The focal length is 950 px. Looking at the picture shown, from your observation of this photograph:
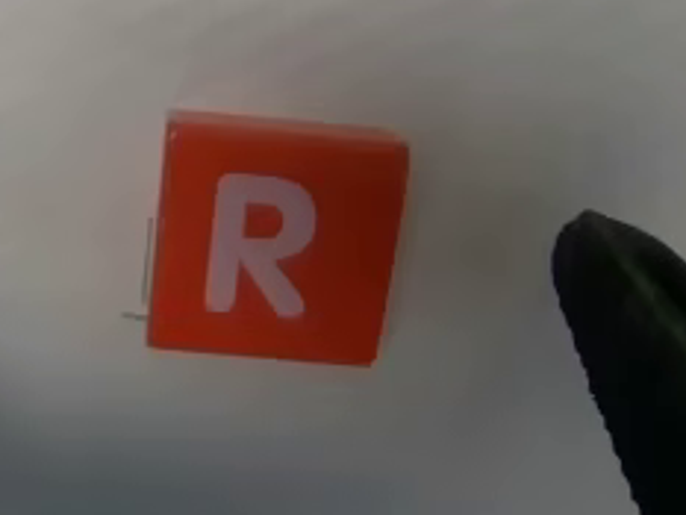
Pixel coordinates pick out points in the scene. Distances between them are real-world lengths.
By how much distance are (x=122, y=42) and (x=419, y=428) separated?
7.0 cm

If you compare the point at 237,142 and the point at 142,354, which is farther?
the point at 142,354

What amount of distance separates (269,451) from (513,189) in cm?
5.1

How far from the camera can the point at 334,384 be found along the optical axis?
141 millimetres

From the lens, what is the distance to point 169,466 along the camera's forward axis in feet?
0.457

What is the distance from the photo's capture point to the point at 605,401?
0.400 ft

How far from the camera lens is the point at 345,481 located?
0.145 meters

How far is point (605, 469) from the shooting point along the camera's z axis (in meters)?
0.153

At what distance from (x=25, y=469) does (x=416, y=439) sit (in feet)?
0.191

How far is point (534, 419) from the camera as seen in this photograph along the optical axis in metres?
0.148

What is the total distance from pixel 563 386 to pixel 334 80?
0.056m

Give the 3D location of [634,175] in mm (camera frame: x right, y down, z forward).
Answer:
(38, -11, 141)

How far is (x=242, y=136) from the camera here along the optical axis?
11.5cm

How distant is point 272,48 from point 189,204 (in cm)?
2.6

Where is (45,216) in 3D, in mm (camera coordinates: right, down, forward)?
(-41, -6, 126)

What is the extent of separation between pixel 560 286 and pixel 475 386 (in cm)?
2.0

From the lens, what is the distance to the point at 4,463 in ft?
0.441

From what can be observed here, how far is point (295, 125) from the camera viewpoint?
0.123 metres

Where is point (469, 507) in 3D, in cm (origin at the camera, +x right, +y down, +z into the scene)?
(1.8, 3.8, 15.0)

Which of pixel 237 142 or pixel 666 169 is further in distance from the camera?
pixel 666 169
